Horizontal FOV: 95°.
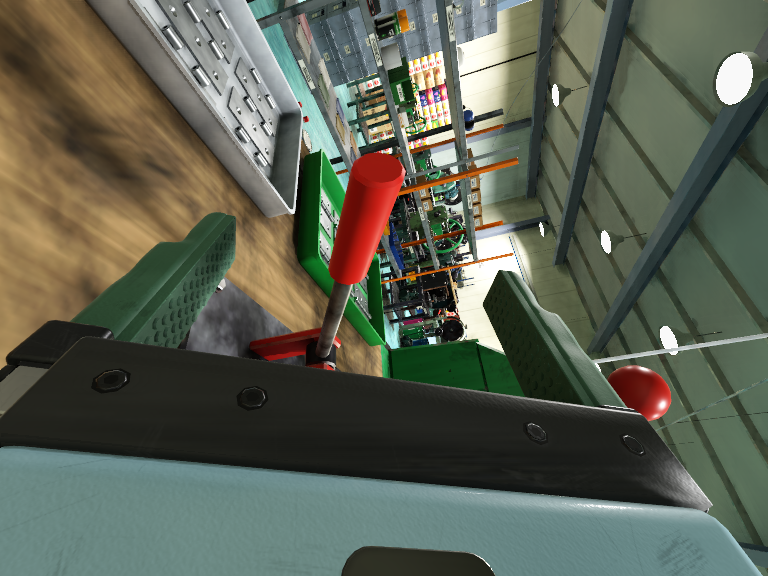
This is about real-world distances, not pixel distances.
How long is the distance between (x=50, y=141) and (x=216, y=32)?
316mm

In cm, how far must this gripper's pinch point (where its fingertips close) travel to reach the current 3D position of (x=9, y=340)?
19.8

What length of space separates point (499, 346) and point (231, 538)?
1110.3 centimetres

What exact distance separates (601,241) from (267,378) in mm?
7934

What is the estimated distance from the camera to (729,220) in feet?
14.814

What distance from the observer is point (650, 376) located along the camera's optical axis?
809mm

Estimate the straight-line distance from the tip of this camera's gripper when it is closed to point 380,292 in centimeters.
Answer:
77.8

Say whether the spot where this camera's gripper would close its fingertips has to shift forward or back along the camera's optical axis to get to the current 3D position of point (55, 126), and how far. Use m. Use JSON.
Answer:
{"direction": "forward", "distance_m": 0.080}

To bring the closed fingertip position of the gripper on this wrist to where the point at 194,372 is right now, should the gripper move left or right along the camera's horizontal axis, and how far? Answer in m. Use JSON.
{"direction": "left", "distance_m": 0.025}

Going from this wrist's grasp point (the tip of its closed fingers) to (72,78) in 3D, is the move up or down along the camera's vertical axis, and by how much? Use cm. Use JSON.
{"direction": "up", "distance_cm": 13.8}

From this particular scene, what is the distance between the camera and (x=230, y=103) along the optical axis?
17.46 inches

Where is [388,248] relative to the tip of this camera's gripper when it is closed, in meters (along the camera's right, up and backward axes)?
(0.048, 0.359, -3.162)

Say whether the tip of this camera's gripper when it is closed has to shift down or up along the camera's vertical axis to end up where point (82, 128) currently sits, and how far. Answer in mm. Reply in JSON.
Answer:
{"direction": "up", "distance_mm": 103}

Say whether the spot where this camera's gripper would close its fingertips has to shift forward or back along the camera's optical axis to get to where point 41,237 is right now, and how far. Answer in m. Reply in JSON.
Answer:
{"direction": "forward", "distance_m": 0.059}

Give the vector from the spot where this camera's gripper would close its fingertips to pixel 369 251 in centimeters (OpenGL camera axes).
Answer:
(-0.2, 1.0, -4.9)

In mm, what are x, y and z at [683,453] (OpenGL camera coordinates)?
(5728, -3165, -6770)

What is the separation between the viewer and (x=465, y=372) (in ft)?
4.022

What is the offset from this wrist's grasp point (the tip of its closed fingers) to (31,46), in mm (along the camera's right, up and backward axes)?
(-222, 145, -76)

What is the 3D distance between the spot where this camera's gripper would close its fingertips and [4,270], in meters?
0.202

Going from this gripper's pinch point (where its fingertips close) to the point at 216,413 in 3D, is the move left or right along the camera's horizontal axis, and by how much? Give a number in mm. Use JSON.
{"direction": "left", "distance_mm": 19}
